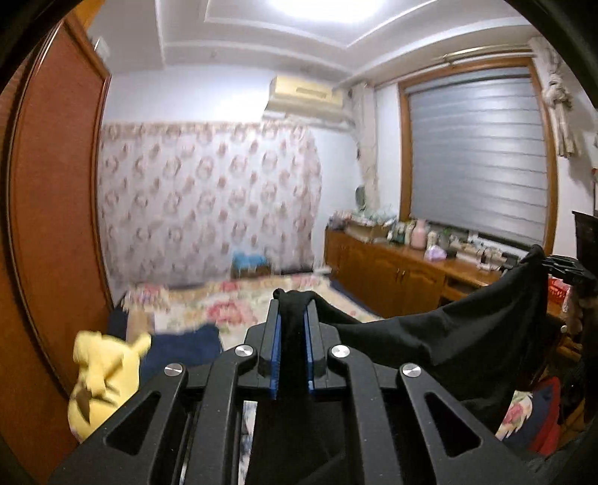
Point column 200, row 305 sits 121.7 cm from the camera.
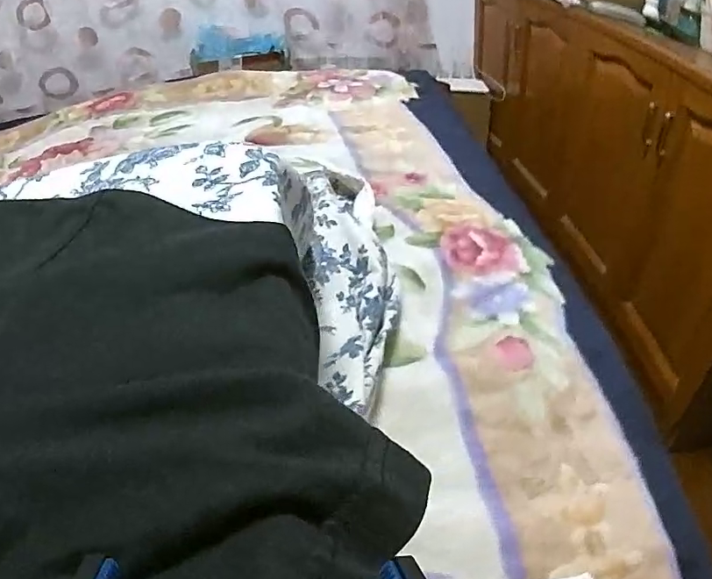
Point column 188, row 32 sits 170.2 cm from the camera.
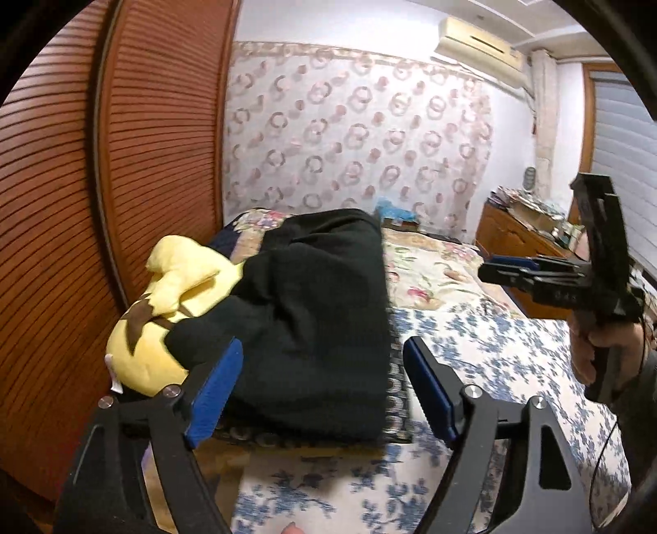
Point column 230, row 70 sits 140.0 cm from the camera.
